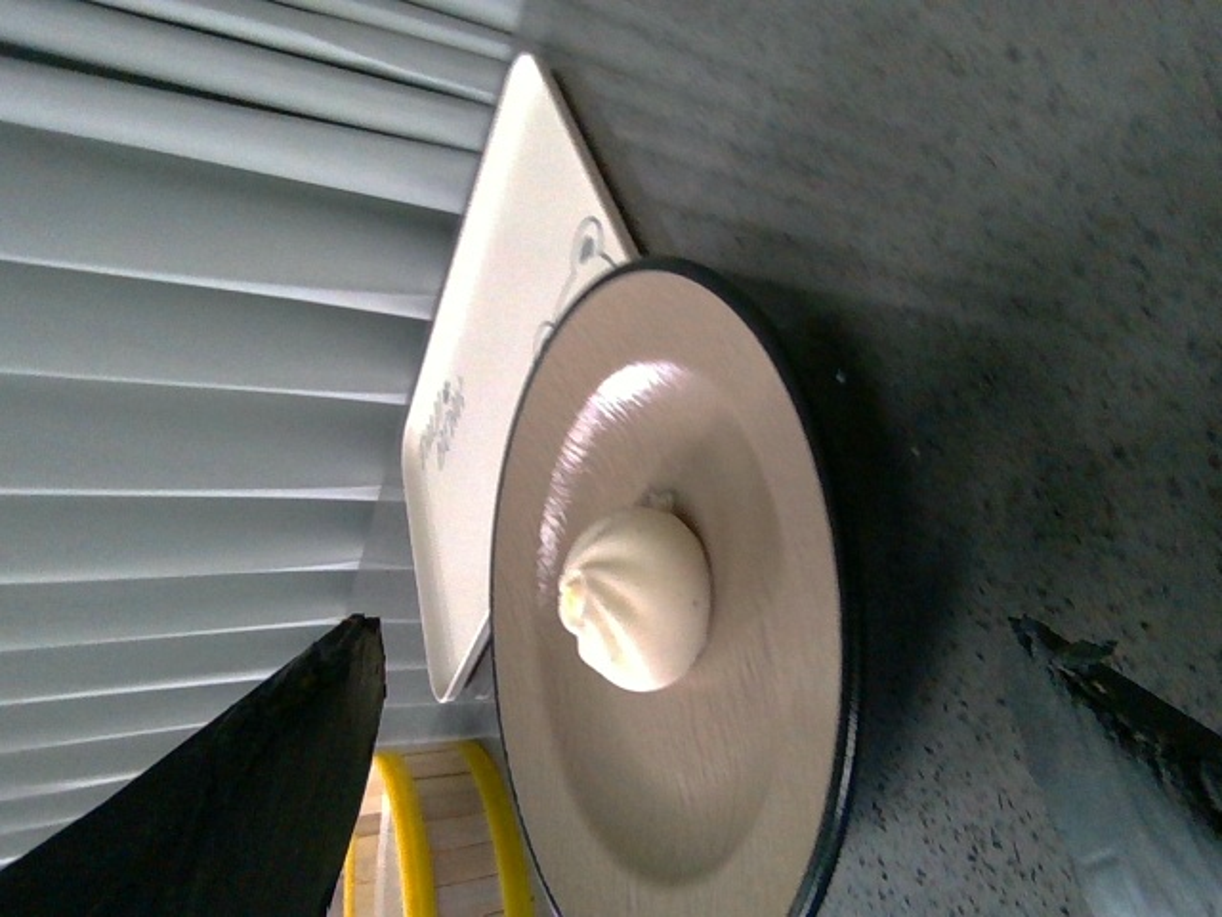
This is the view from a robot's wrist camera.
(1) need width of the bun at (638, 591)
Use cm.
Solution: I'd say 4.8 cm.
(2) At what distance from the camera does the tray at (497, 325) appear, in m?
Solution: The camera is 0.504 m from the tray at (497, 325).
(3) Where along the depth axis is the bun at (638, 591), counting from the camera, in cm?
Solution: Roughly 22.5 cm.
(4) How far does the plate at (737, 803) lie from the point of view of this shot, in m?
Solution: I'd estimate 0.213 m.
